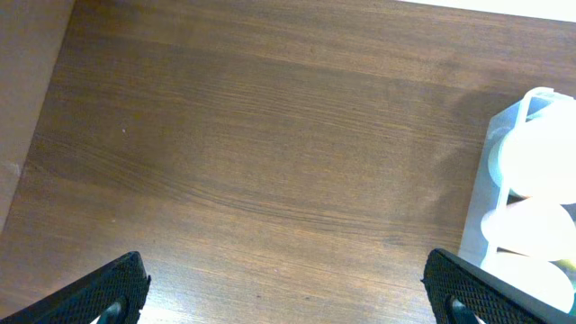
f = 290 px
the surface at [117, 225] camera depth = 50 cm
the surface at [221, 71] camera depth = 52 cm
the surface at [108, 270] camera depth = 8 cm
the surface at [490, 19] camera depth = 50 cm
the surface at [123, 224] camera depth = 50 cm
the surface at [131, 202] camera depth = 50 cm
